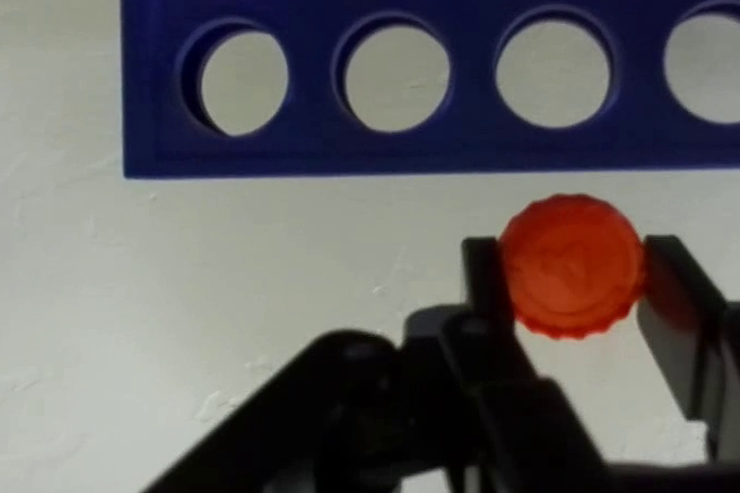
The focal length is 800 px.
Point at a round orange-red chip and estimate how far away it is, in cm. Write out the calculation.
Position in the image: (569, 242)
Opposite edges: (557, 197), (591, 333)
Size in pixels = sqrt((591 - 557)**2 + (333 - 197)**2) = 140 px
Physical size ~ 2.8 cm
Distance = focal length * physical size / size in pixels = 800 * 2.8 / 140 = 16.0 cm
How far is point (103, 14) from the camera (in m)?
0.309
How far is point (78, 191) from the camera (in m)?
0.310
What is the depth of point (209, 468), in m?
0.095
